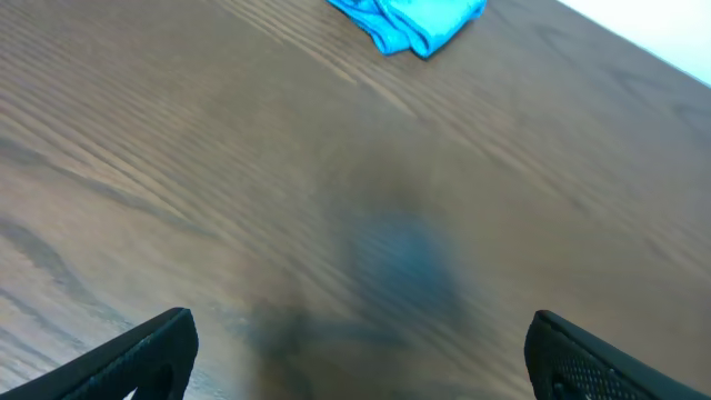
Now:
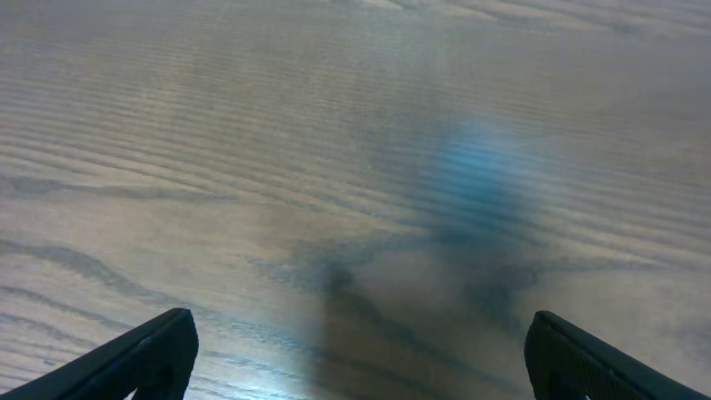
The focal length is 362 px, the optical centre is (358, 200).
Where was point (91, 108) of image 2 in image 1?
[105, 96]
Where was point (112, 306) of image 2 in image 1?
[54, 306]
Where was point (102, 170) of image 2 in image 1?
[94, 162]
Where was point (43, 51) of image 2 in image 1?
[77, 21]
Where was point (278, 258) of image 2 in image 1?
[237, 309]
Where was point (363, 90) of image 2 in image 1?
[362, 178]
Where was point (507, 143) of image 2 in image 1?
[464, 270]
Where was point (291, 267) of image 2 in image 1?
[247, 322]
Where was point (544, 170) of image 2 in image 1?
[487, 304]
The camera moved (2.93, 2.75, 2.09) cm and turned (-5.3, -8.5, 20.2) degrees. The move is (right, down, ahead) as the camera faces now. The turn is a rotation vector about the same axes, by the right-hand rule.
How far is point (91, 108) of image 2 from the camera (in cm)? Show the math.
In image 1: (105, 96)
Lens distortion: small
With the camera's turn undone = (105, 96) rotated by (5.3, 8.5, -20.2) degrees = (150, 150)
Disparity in x = 150 − 91 = 59 px
Pixels from centre = 150 − 358 = -208 px
Depth = (focal length × move right − pixels from centre × move ahead) / disparity = (362 × 2.93 − (-208) × 2.09) / 59 = (1060.66 − (-434.72)) / 59 = 1495.38 / 59 = 25.3 cm
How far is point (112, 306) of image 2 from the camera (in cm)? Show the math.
In image 1: (54, 306)
Lens distortion: small
With the camera's turn undone = (54, 306) rotated by (5.3, 8.5, -20.2) degrees = (184, 340)
Disparity in x = 184 − 112 = 72 px
Pixels from centre = 184 − 358 = -174 px
Depth = (focal length × move right − pixels from centre × move ahead) / disparity = (362 × 2.93 − (-174) × 2.09) / 72 = (1060.66 − (-363.66)) / 72 = 1424.32 / 72 = 19.8 cm
